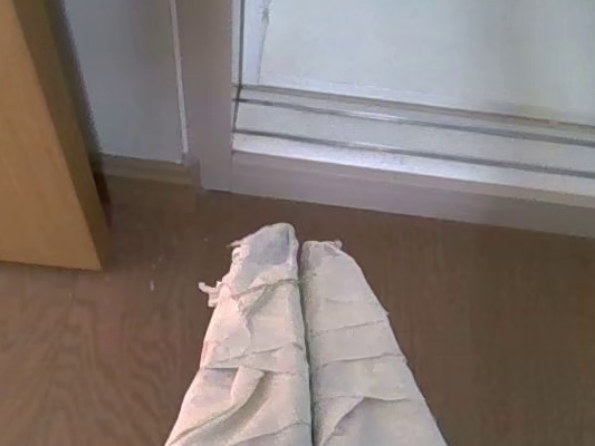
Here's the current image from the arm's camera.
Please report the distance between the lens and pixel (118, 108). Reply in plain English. Pixel (118, 108) lies at roughly 70.1cm from the camera.
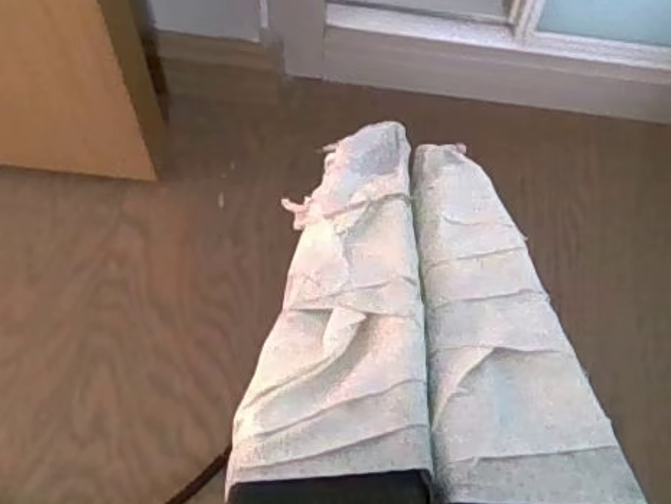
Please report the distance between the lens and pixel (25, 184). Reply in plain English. Pixel (25, 184) lies at roughly 78.9cm from the camera.
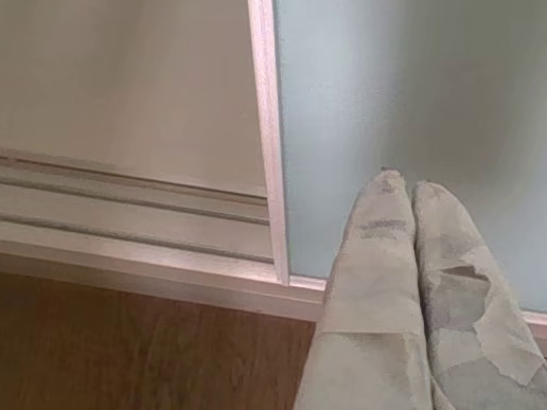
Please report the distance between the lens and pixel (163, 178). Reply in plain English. Pixel (163, 178) lies at roughly 74.0cm from the camera.
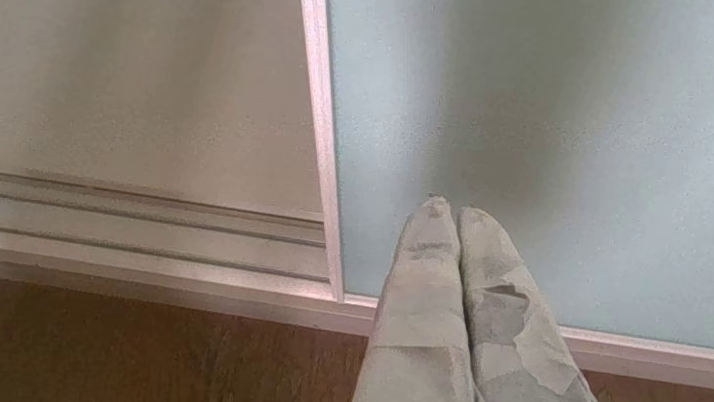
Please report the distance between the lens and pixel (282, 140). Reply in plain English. Pixel (282, 140) lies at roughly 77.9cm from the camera.
